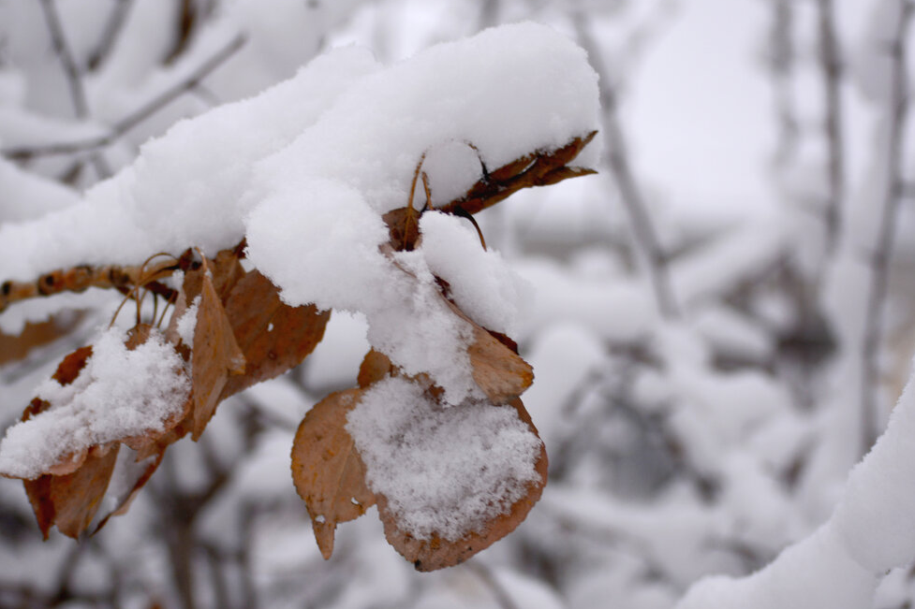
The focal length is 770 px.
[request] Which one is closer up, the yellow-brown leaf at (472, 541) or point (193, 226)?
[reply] yellow-brown leaf at (472, 541)
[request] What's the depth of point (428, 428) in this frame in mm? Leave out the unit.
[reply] 201
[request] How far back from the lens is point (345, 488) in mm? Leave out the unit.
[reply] 194
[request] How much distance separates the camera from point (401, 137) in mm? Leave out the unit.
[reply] 210
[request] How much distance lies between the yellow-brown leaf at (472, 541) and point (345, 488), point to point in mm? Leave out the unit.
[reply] 35
